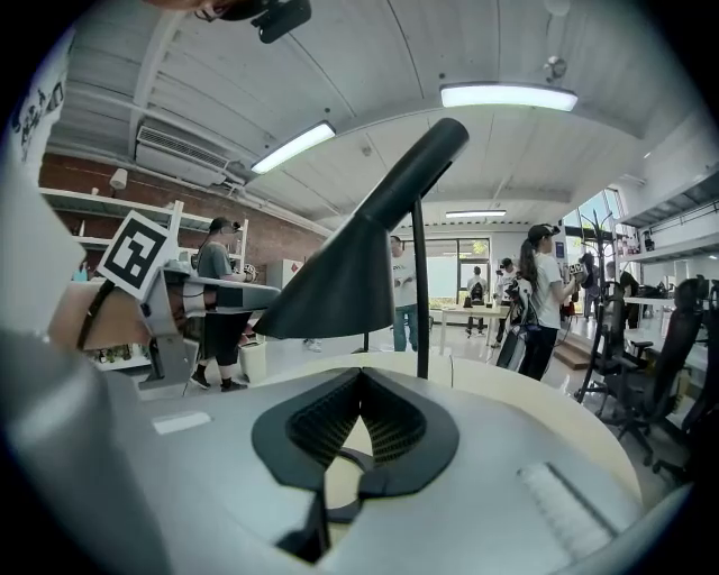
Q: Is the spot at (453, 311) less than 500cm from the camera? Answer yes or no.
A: Yes.
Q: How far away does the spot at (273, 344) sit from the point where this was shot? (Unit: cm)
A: 234.9
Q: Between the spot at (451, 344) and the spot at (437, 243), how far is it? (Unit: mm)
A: 2710
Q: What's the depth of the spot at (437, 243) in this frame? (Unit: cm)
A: 423.3
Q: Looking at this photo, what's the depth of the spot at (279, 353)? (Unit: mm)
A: 2105
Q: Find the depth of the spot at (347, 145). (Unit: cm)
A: 166.7
